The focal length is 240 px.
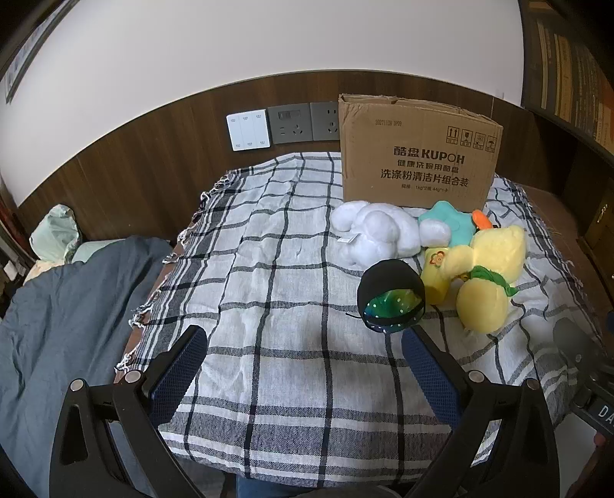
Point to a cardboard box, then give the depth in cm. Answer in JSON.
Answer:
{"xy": [418, 153], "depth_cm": 25.7}

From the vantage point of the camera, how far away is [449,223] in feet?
0.776

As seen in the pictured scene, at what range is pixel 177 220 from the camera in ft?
2.103

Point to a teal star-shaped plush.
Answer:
[449, 222]

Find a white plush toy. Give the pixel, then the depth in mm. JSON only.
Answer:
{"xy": [374, 231], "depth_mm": 212}

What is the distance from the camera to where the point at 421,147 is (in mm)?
250

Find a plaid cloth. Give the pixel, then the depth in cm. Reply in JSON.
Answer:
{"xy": [268, 268], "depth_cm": 26.4}

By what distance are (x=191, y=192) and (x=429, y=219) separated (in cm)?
57.1

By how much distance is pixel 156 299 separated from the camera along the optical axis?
264 millimetres

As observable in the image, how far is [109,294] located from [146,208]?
29.2 cm

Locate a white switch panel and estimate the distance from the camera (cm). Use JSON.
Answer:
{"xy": [247, 130], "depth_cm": 43.1}

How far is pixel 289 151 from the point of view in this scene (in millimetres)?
467

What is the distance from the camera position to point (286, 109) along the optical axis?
39.9 centimetres

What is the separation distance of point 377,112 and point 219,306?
28.7cm

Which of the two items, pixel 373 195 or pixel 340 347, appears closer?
pixel 340 347

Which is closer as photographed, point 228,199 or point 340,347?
point 340,347

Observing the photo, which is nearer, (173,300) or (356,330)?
(356,330)

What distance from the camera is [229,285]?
25.5cm

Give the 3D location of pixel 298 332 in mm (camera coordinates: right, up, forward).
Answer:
(-5, -66, 206)

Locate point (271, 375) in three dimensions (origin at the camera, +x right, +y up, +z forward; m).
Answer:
(-0.027, -0.097, 0.180)

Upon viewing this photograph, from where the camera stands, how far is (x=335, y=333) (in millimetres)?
202

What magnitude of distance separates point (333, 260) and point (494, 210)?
0.303 metres
